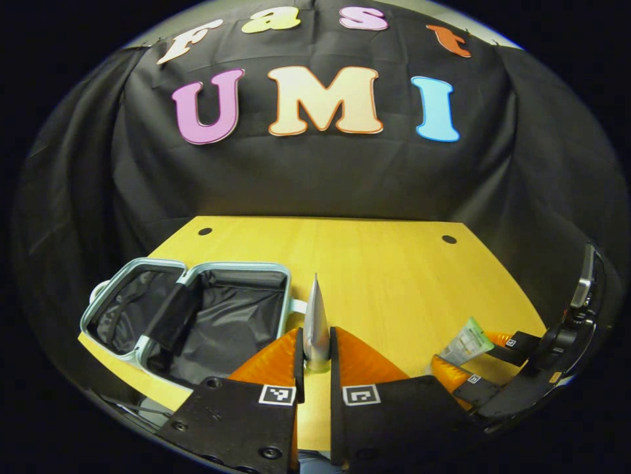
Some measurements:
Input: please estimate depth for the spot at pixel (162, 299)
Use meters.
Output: 0.339 meters
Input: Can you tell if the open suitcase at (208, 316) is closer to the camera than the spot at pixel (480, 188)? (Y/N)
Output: Y
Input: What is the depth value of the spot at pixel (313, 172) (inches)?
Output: 25.8 inches
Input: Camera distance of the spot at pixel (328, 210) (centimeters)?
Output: 73.1 centimeters
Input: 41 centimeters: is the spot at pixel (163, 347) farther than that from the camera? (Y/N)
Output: N
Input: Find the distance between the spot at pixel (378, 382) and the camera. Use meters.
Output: 0.068 meters
